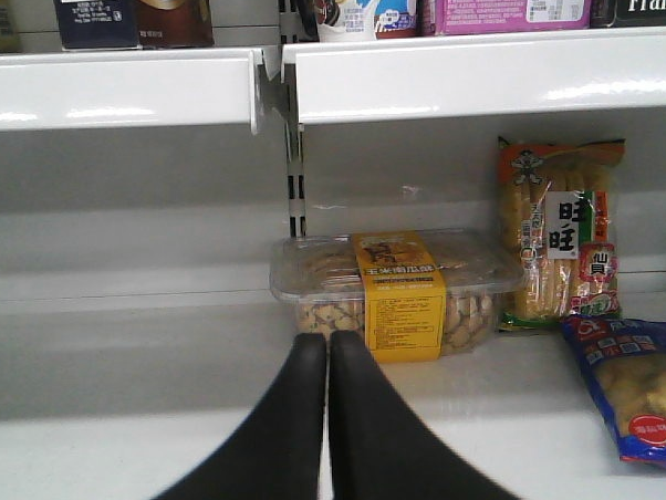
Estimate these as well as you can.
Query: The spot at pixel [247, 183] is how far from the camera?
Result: 617 mm or so.
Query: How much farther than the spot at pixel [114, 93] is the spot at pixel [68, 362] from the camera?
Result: by 331 mm
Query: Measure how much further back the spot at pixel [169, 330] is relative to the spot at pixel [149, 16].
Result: Around 297 mm deeper.
